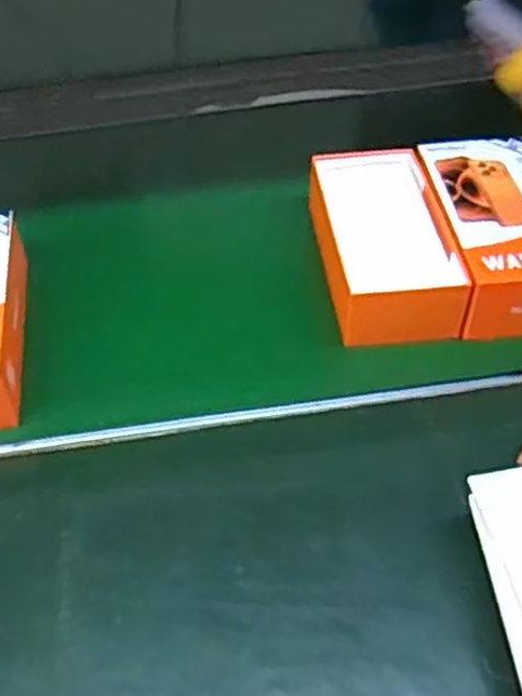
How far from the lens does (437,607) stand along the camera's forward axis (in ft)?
1.489

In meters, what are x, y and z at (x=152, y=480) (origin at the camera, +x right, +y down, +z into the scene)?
(-0.071, 0.086, 0.499)

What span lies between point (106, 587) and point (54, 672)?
55mm

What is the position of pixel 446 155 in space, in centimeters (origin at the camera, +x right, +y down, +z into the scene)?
(15.3, -16.0, 66.2)

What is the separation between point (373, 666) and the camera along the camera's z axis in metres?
0.436

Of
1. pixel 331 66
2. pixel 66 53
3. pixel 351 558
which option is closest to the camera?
pixel 351 558

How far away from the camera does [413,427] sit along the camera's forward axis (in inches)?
20.93

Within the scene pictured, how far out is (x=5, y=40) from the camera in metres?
1.310

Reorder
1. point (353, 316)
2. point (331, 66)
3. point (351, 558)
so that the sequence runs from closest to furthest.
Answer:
point (351, 558), point (353, 316), point (331, 66)

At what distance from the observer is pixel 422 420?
0.535m

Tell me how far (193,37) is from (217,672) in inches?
49.24

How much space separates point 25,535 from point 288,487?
0.168 m

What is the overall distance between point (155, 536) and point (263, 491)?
75 millimetres

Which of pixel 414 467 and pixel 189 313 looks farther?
pixel 189 313

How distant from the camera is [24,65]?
4.377ft

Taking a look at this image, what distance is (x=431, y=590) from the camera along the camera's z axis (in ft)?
1.510

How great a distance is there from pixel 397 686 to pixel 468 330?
264 mm

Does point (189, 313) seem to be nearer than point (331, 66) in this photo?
Yes

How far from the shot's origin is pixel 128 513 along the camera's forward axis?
19.03 inches

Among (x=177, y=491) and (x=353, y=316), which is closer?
(x=177, y=491)

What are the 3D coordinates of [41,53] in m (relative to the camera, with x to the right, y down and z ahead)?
(-0.379, -0.506, 1.333)

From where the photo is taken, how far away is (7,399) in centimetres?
51.9

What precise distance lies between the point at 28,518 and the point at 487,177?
436 mm
